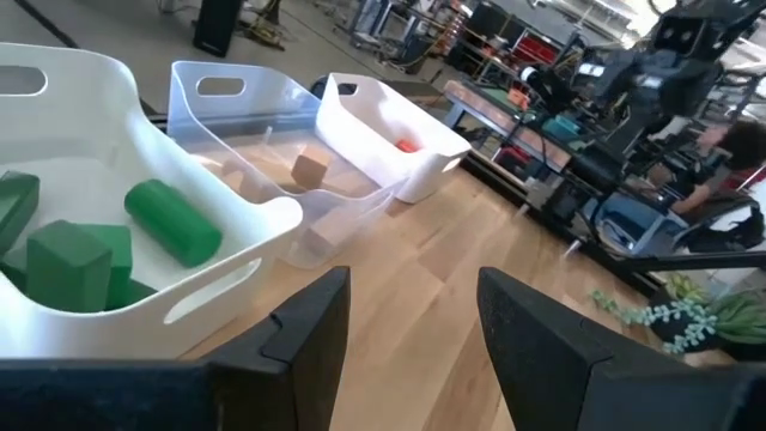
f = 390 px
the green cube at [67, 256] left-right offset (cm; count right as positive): -13
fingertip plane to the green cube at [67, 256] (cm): 3
